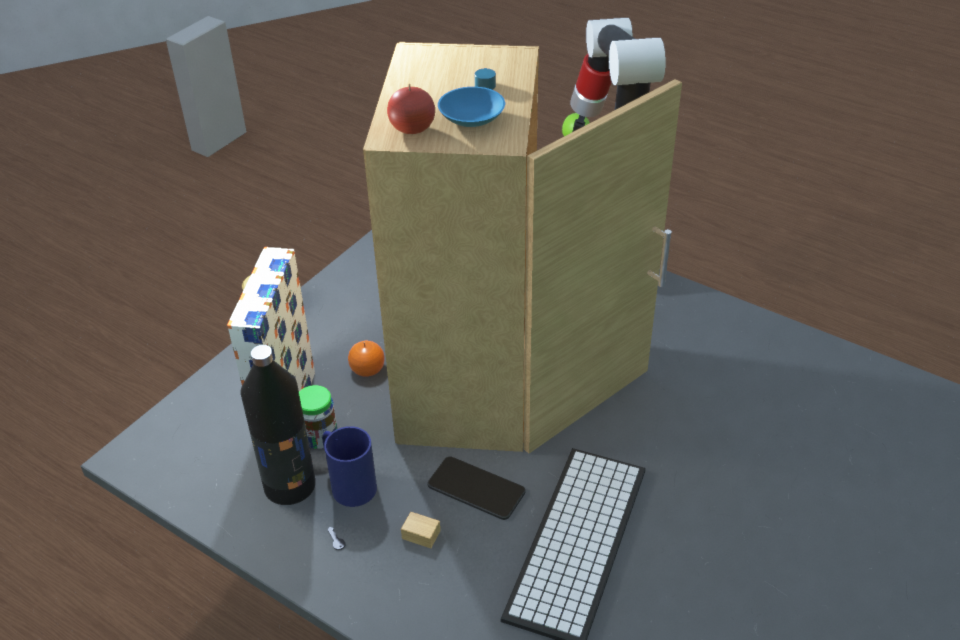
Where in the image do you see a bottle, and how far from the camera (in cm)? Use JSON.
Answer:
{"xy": [277, 430], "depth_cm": 166.9}

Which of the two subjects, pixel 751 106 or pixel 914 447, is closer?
pixel 914 447

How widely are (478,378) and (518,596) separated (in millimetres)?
353

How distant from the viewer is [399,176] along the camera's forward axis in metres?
1.50

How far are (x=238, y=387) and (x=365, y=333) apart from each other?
26.7 centimetres

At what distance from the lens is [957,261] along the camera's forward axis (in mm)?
3423

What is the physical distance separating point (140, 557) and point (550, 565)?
1366 millimetres

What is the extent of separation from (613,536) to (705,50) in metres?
3.21

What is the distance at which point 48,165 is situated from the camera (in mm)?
3931

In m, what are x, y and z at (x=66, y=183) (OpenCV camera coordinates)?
(-1.479, -0.488, 3.843)

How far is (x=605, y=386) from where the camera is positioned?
1924 mm

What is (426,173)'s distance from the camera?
4.902 ft

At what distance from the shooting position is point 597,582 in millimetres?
1647

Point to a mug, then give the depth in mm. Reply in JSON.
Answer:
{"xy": [354, 473], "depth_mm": 1730}

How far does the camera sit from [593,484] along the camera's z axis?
70.42 inches

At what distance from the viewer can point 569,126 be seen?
7.785ft

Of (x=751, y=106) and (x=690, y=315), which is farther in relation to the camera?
(x=751, y=106)

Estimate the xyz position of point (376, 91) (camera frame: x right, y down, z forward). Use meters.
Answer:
(-0.412, -0.910, 4.280)

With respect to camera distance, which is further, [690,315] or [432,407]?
[690,315]
